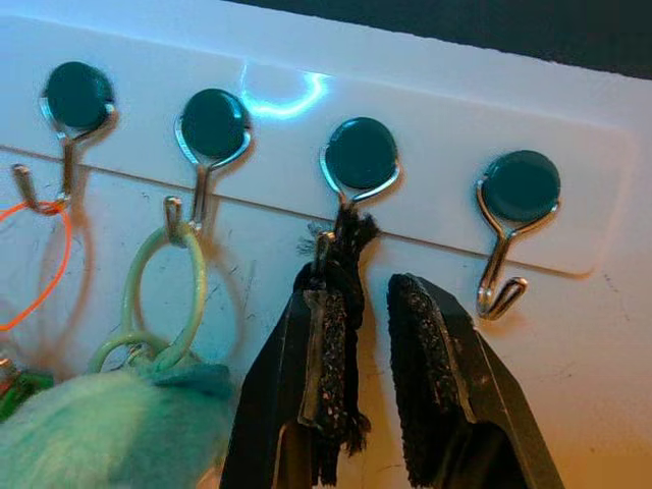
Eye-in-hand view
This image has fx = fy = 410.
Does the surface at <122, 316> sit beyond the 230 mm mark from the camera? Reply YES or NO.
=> NO
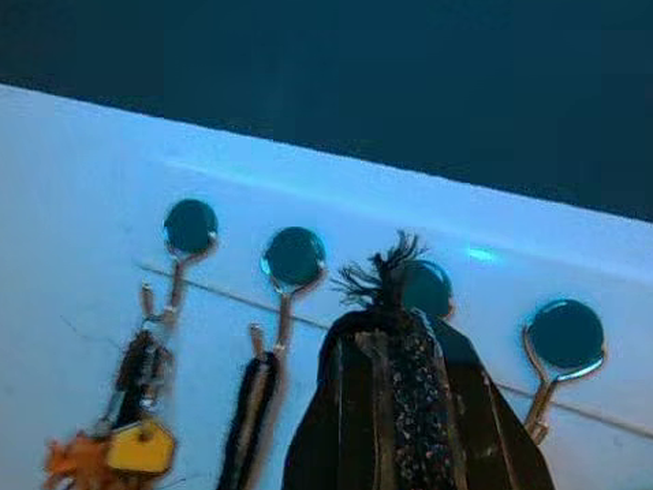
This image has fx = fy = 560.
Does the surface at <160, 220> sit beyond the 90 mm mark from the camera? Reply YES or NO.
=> YES
